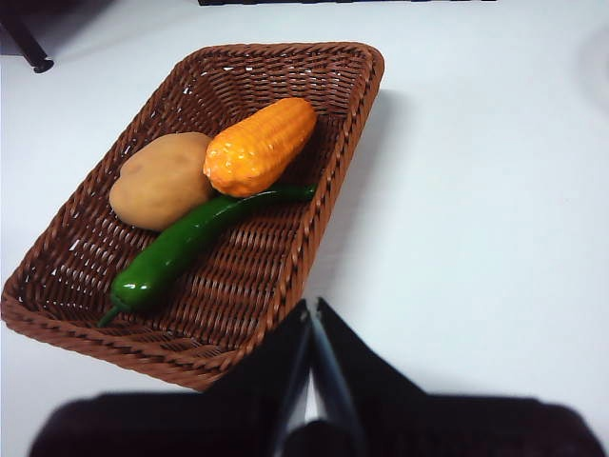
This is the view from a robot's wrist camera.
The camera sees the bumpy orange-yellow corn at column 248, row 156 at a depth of 28.3 cm.
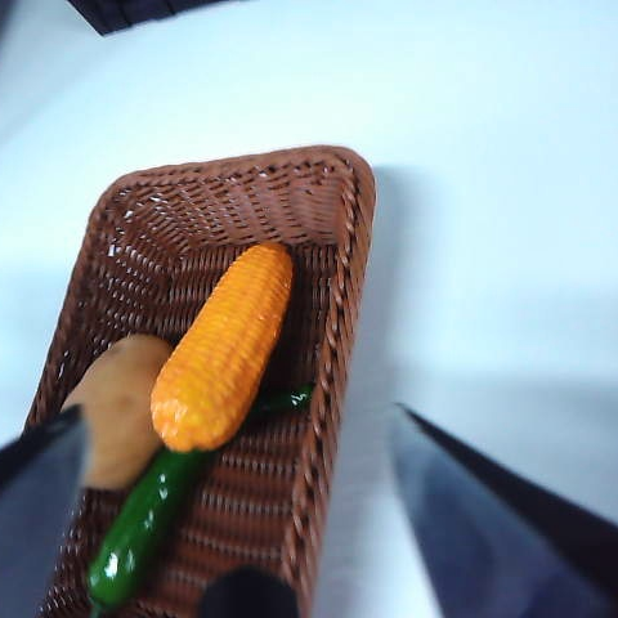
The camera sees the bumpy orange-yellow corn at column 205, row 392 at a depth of 28.0 cm.
